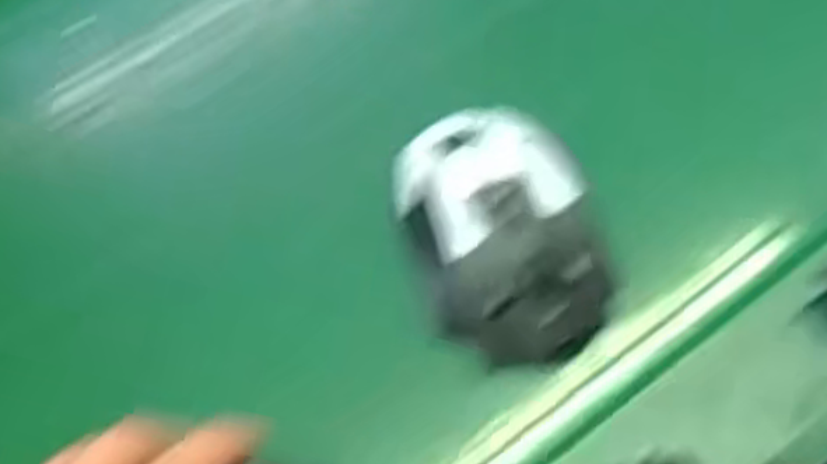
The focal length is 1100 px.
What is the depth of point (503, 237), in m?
0.418
